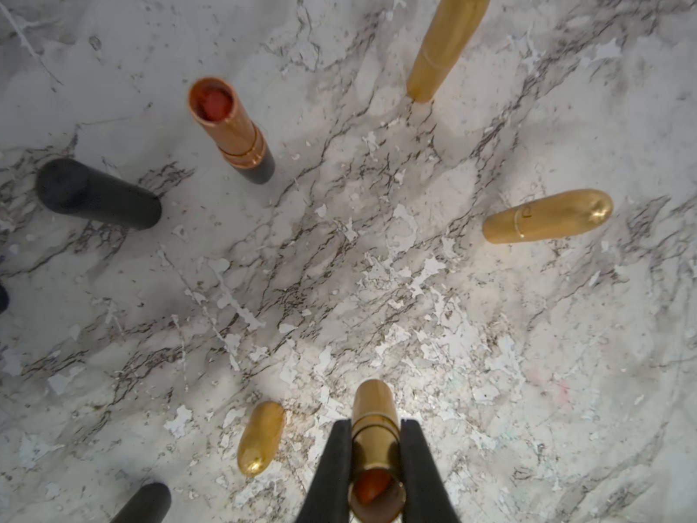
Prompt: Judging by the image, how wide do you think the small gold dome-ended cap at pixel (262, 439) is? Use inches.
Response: The small gold dome-ended cap at pixel (262, 439): about 0.7 inches.

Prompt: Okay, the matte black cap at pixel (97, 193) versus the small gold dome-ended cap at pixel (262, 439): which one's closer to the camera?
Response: The matte black cap.

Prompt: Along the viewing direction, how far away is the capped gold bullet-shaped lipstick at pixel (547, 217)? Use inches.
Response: Estimated at 5.2 inches.

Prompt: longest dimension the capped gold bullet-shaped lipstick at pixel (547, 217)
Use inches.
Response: close to 2.7 inches

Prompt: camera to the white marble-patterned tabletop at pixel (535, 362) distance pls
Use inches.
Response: The white marble-patterned tabletop at pixel (535, 362) sits about 7.4 inches away.

